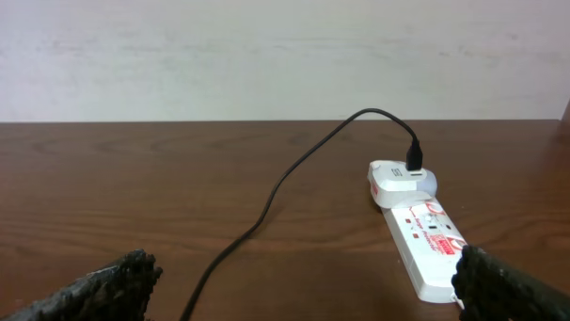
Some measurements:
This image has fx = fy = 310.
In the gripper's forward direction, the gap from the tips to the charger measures 24.6 cm.
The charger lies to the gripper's right.
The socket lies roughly 24.1 cm from the fingertips.
